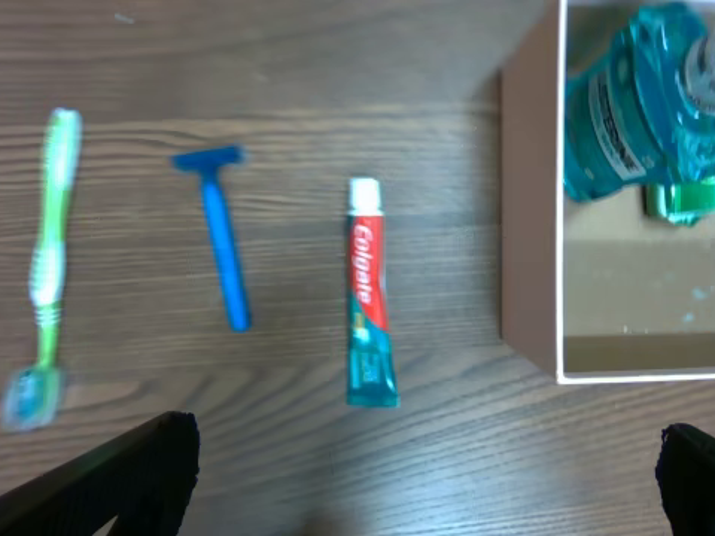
**Say how far the tool tip is from the mouthwash bottle. Tell me briefly.**
The mouthwash bottle is 0.175 m away.

**Distance the end effector must still advance to come level with the green toothbrush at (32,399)? Tell me briefly.**
Roughly 0.144 m ahead of the tips.

**side-to-side offset of the green toothbrush from fingertips
Tell me briefly.**
About 0.227 m to the left.

